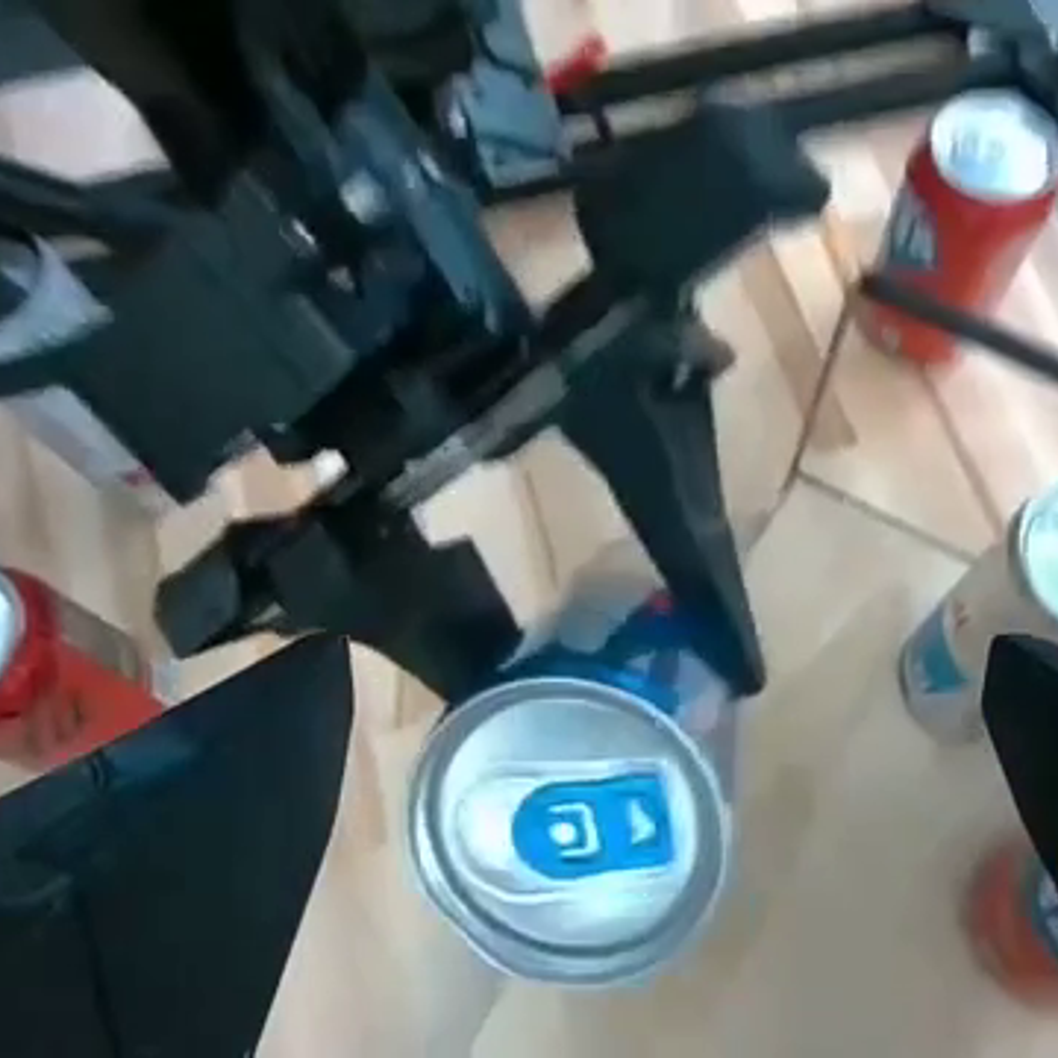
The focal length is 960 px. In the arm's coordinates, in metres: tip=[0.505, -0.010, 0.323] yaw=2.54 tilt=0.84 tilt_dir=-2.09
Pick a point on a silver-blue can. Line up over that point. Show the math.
Silver-blue can: pixel (571, 780)
Going straight down, the gripper lands at: (693, 766)
Gap right in the image: about -0.019 m
Gap up in the image: about -0.001 m
Image right, in the arm's axes = (cos(yaw), sin(yaw)) = (cos(2.54), sin(2.54)) = (-0.824, 0.566)
Image up, in the arm's axes = (-sin(yaw), cos(yaw)) = (-0.566, -0.824)
Move = gap right * image right + gap up * image up = -0.019 * (-0.824, 0.566) + (-0.001) * (-0.566, -0.824) = (0.016, -0.010) m
Target = tip + move = (0.505, -0.010) + (0.016, -0.010) = (0.521, -0.020) m
Distance to move = sqrt(0.016^2 + (-0.010)^2) = 0.019 m
Lined up before moving (within 0.02 m)? 0.019 < 0.02, so yes
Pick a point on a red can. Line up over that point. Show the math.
Red can: pixel (10, 677)
Going straight down, the gripper lands at: (693, 766)
Gap right in the image: about -0.231 m
Gap up in the image: about 0.067 m
Image right, in the arm's axes = (cos(yaw), sin(yaw)) = (cos(2.54), sin(2.54)) = (-0.824, 0.566)
Image up, in the arm's axes = (-sin(yaw), cos(yaw)) = (-0.566, -0.824)
Move = gap right * image right + gap up * image up = -0.231 * (-0.824, 0.566) + 0.067 * (-0.566, -0.824) = (0.152, -0.186) m
Target = tip + move = (0.505, -0.010) + (0.152, -0.186) = (0.657, -0.196) m
Distance to move = sqrt(0.152^2 + (-0.186)^2) = 0.240 m
Lined up before moving (within 0.02 m)? 0.240 >= 0.02, so no
